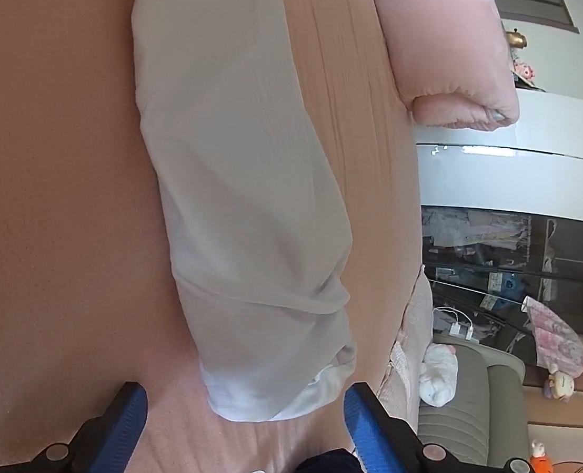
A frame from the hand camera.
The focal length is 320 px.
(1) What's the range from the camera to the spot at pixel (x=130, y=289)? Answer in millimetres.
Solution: Measured from the camera, the spot at pixel (x=130, y=289) is 107 mm away.
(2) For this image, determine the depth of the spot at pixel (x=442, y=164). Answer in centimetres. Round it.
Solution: In camera coordinates, the spot at pixel (x=442, y=164) has a depth of 183 cm.
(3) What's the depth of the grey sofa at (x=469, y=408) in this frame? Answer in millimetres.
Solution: The distance between the lens and the grey sofa at (x=469, y=408) is 954 mm.
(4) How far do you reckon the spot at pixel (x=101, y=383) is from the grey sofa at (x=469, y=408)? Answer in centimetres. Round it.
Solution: The spot at pixel (x=101, y=383) and the grey sofa at (x=469, y=408) sit about 126 cm from each other.
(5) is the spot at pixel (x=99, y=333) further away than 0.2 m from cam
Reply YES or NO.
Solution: NO.
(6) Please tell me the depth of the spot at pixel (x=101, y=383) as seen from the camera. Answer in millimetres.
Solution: The distance between the lens and the spot at pixel (x=101, y=383) is 91 mm.
